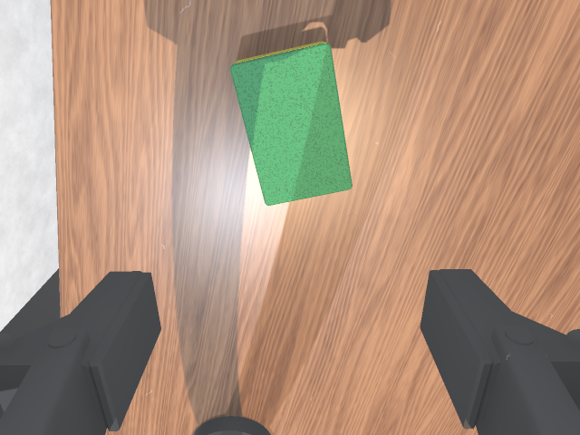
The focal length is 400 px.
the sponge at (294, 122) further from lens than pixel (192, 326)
No
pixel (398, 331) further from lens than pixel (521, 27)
Yes
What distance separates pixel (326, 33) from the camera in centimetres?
26.9 centimeters
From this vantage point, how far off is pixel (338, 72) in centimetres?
27.9 centimeters
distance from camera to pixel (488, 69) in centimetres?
28.0 centimeters
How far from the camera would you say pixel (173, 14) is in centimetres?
26.2 centimeters
